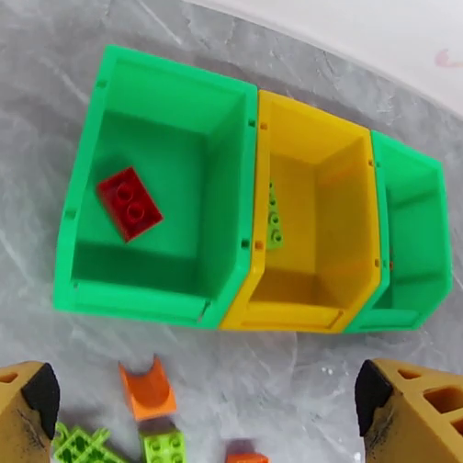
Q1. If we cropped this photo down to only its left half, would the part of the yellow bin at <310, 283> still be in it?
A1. no

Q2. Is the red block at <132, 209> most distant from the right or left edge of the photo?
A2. right

